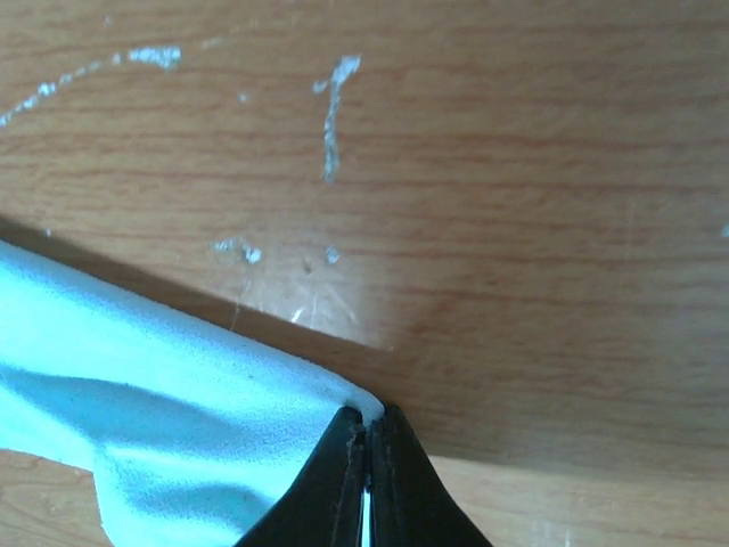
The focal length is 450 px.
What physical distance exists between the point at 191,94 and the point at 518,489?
101 mm

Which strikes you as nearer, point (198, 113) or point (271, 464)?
point (198, 113)

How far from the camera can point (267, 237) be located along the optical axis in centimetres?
8.6

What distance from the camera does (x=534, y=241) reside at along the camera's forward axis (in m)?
0.07

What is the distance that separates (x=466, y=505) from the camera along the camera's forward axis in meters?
0.10

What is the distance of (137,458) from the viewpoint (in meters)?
0.11

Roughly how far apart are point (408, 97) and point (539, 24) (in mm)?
21

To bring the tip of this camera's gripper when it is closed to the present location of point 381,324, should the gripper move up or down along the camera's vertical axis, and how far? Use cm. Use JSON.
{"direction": "up", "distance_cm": 2.2}

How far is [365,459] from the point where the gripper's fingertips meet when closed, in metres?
0.01

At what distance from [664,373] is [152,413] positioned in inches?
4.31

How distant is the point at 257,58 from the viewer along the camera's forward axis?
74 mm

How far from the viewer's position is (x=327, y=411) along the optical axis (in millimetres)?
93

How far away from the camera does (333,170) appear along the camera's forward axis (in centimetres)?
7.8

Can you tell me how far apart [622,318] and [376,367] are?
4.6 cm

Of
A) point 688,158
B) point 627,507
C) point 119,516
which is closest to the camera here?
point 688,158

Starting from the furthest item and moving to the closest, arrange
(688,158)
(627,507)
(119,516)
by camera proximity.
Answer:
(119,516)
(627,507)
(688,158)

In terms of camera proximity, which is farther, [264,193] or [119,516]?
[119,516]

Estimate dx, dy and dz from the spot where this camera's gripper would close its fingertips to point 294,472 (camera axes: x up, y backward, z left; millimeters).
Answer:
(-13, -5, 17)

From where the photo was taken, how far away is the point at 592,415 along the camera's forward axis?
0.08 metres

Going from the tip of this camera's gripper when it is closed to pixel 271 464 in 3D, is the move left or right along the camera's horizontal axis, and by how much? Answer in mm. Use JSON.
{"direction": "left", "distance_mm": 23}

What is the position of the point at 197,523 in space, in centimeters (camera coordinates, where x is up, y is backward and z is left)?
(-6.5, -11.3, 4.3)

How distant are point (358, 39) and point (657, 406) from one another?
0.267 ft

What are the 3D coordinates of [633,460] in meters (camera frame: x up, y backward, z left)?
(-0.036, -0.084, -0.052)

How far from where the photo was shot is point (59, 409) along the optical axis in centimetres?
11.4

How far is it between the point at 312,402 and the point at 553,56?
0.08 metres

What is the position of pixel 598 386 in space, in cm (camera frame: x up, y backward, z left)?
(-2.1, -8.1, -4.3)
